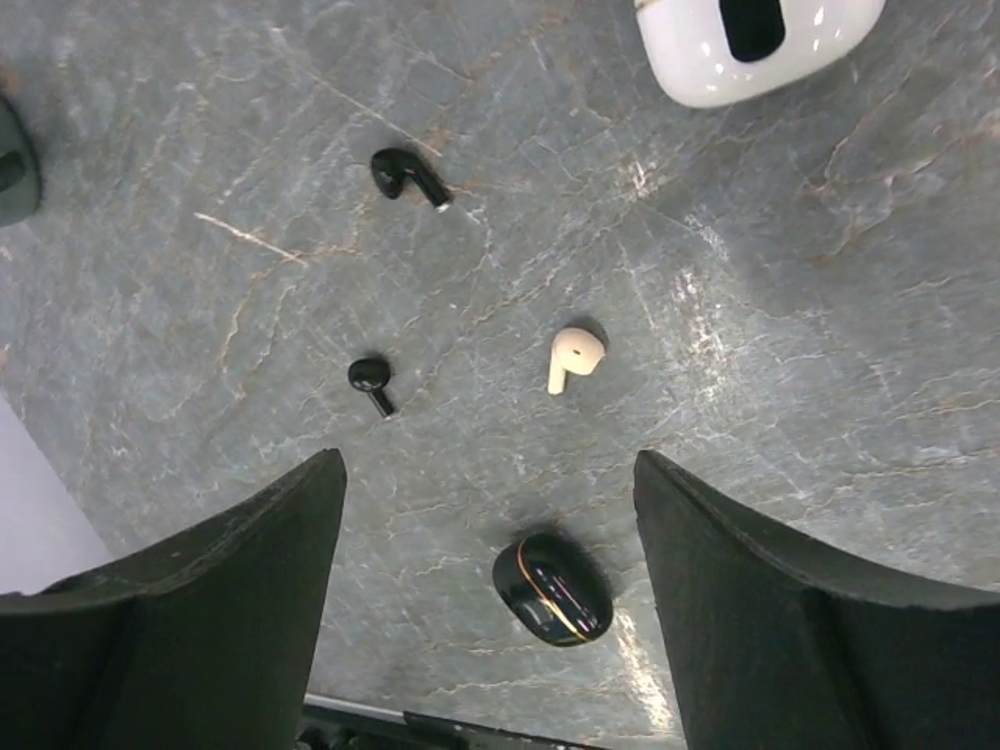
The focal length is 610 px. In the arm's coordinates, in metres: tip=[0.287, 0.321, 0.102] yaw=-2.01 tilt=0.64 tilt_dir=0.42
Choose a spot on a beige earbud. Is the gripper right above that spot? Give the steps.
Beige earbud: at (574, 358)
Going straight down, the gripper lands at: (605, 342)
Offset right in the picture ≈ -0.008 m
Offset up in the picture ≈ -0.005 m
Picture right, in the arm's axes = (cos(yaw), sin(yaw)) = (cos(-2.01), sin(-2.01)) = (-0.425, -0.905)
Picture up, in the arm's axes = (-sin(yaw), cos(yaw)) = (0.905, -0.425)
Move = offset right × picture right + offset up × picture up = -0.008 × (-0.425, -0.905) + (-0.005) × (0.905, -0.425) = (-0.001, 0.009) m
Target = tip + move = (0.287, 0.321) + (-0.001, 0.009) = (0.286, 0.330) m
Length of the move = √((-0.001)² + 0.009²) = 0.009 m
Lined up (within 0.02 m)? 0.009 < 0.02, so yes
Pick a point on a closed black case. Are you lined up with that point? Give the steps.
Closed black case: at (552, 589)
Going straight down, the gripper lands at: (605, 342)
Offset right in the picture ≈ -0.009 m
Offset up in the picture ≈ -0.109 m
Picture right, in the arm's axes = (cos(yaw), sin(yaw)) = (cos(-2.01), sin(-2.01)) = (-0.425, -0.905)
Picture up, in the arm's axes = (-sin(yaw), cos(yaw)) = (0.905, -0.425)
Move = offset right × picture right + offset up × picture up = -0.009 × (-0.425, -0.905) + (-0.109) × (0.905, -0.425) = (-0.095, 0.054) m
Target = tip + move = (0.287, 0.321) + (-0.095, 0.054) = (0.192, 0.375) m
Length of the move = √((-0.095)² + 0.054²) = 0.109 m
Lined up (within 0.02 m)? 0.109 ≥ 0.02, so no
